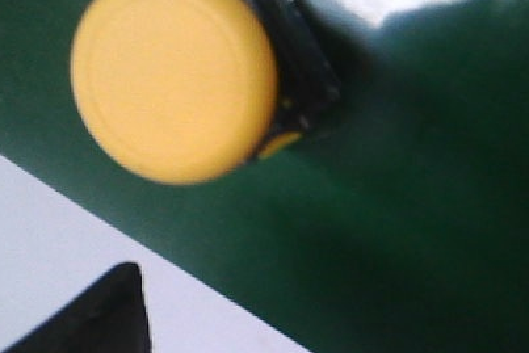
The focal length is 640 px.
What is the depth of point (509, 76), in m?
0.178
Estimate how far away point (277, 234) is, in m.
0.194
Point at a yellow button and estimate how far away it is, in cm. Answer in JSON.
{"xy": [173, 68], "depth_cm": 11.3}
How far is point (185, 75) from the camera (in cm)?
11.3
